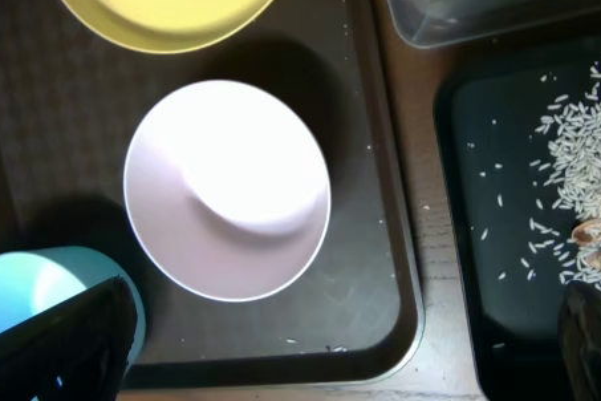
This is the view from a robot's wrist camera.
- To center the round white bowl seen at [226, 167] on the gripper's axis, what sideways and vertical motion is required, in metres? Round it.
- You'd move 0.07 metres left and 0.05 metres down.
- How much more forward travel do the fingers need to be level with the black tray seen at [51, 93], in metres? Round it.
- Still 0.22 metres.
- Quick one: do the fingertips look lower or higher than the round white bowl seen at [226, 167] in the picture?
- In the picture, the fingertips appear lower than the round white bowl seen at [226, 167].
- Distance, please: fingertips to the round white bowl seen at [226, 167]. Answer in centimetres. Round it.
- I estimate 20 centimetres.
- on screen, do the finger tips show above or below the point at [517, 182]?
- In the camera image, the finger tips are below the point at [517, 182].
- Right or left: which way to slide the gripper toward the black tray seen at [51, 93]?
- For the black tray seen at [51, 93], it's left.
